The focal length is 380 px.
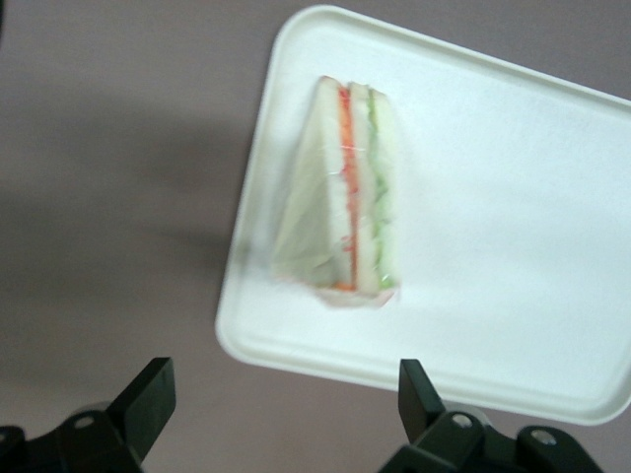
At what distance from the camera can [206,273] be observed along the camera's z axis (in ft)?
0.987

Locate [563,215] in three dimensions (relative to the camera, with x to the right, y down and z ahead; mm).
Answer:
(195, -21, 303)

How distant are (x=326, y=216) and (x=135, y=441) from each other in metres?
0.133

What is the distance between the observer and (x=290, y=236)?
0.274m

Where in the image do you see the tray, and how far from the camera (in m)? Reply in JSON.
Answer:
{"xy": [514, 226], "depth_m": 0.303}

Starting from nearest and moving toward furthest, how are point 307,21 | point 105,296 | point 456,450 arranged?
point 456,450
point 307,21
point 105,296

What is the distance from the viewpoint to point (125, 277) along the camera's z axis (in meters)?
0.298

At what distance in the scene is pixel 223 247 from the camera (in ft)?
0.969

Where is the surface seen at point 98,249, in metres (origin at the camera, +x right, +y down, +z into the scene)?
(-0.168, 0.006, 0.290)

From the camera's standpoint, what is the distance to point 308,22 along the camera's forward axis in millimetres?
249

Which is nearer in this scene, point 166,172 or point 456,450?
point 456,450

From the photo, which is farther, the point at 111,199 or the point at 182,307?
the point at 182,307

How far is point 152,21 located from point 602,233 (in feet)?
1.219

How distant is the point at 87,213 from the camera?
0.924 ft

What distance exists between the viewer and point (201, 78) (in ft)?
0.849

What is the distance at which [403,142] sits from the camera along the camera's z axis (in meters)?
0.277

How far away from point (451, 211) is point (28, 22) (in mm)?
314

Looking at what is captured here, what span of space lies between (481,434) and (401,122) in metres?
0.221
